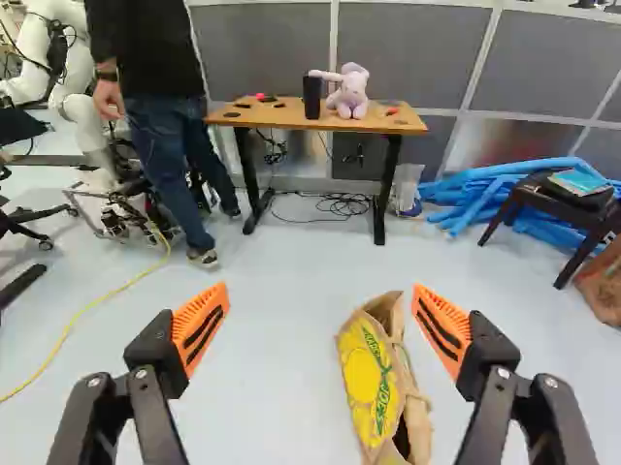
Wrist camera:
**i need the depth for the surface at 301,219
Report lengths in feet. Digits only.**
5.6

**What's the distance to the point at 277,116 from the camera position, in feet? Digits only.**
3.6

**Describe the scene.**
An indoor workspace with a pale floor is seen between two orange-tipped gripper fingers, with a brown and yellow bag lying below. A person in dark clothes stands near a white humanoid robot on the left, beside a desk with a stuffed toy on it. Blue foam-like tubes are piled near a dark chair or stool on the right.

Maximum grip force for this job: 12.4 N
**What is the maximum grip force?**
The maximum grip force is 12.4 N.

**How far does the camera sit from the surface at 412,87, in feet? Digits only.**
4.3

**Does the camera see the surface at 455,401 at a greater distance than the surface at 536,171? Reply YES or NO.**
NO.

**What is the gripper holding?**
Nothing; it's open.

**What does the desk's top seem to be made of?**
Wood

